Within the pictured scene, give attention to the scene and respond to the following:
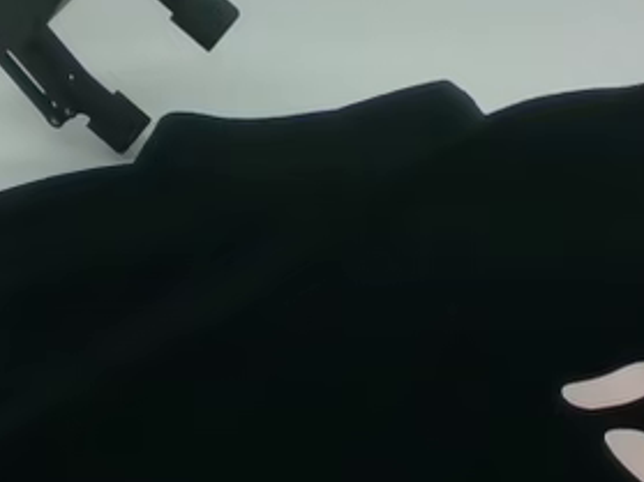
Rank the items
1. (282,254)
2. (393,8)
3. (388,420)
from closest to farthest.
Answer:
1. (388,420)
2. (282,254)
3. (393,8)

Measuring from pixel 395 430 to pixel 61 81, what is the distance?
0.19 metres

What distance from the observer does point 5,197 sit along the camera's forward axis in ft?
1.63

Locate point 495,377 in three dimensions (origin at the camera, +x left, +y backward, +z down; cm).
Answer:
(-4.9, -40.7, 3.9)

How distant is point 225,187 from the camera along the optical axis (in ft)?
1.64

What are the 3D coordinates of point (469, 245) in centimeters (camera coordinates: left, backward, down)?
(-4.8, -46.4, 0.1)

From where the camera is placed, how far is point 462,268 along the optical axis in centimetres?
45.4

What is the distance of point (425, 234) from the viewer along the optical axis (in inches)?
18.53

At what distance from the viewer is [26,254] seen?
463 mm

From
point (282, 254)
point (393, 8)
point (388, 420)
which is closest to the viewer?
point (388, 420)

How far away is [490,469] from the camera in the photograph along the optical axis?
1.220ft

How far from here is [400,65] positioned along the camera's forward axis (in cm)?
61.1

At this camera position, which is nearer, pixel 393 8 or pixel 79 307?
pixel 79 307

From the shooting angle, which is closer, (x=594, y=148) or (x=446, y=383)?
(x=446, y=383)

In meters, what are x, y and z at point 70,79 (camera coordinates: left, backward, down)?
(0.091, -0.498, -0.058)

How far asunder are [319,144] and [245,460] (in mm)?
186

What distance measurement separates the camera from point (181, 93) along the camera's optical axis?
0.59 m

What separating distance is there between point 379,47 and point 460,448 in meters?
0.29

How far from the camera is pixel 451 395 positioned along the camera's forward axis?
1.310 ft

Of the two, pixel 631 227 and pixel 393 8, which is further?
pixel 393 8

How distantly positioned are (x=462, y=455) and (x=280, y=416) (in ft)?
0.17

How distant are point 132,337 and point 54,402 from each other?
0.04 metres

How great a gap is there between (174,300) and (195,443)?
7.2 centimetres
